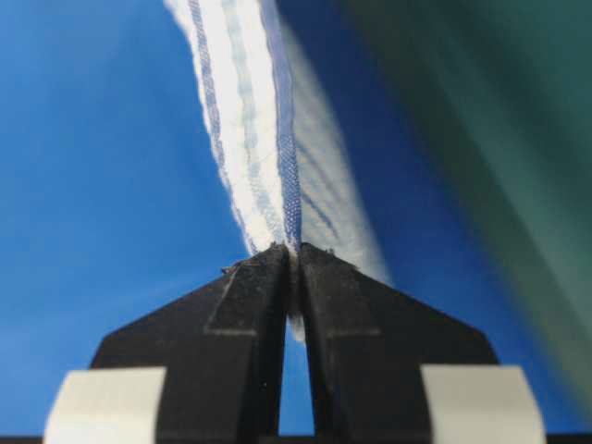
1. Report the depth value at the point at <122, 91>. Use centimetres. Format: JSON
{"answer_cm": 42.5}
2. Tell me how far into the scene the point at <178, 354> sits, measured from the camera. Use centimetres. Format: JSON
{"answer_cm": 8.0}
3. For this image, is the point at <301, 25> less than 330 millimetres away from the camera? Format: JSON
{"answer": false}
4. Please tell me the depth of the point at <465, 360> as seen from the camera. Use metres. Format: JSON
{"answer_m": 0.080}
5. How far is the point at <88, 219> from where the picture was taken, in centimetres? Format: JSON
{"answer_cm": 39.4}
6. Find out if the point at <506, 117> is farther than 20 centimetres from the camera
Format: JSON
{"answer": true}
